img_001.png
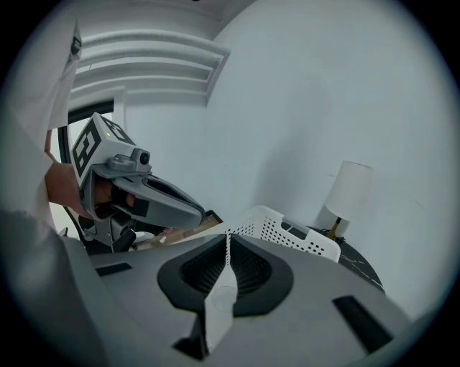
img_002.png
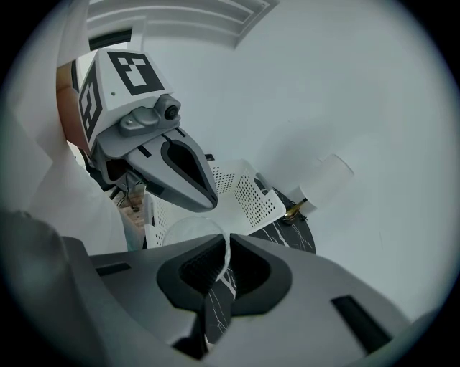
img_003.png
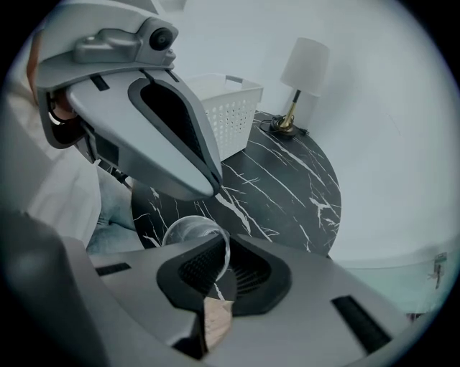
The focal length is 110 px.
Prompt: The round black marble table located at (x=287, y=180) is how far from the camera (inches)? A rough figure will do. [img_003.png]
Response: 13 inches

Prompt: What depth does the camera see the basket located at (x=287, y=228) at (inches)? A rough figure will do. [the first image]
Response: 11 inches

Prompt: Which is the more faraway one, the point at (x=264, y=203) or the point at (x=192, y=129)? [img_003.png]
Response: the point at (x=264, y=203)

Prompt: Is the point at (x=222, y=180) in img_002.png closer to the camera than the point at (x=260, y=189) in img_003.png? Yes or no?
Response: no

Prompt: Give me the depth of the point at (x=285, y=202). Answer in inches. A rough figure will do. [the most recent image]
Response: 12 inches

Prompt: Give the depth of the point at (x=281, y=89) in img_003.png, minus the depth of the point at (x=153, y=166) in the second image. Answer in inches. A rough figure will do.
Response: 13 inches

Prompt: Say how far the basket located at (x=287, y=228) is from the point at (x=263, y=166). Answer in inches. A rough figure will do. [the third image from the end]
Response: 20 inches

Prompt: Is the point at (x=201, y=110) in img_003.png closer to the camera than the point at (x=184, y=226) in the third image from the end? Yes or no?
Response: yes

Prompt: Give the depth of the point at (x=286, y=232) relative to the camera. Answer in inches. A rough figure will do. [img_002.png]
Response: 19 inches

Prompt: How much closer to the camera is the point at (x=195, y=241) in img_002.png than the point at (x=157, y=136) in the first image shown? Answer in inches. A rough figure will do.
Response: 35 inches

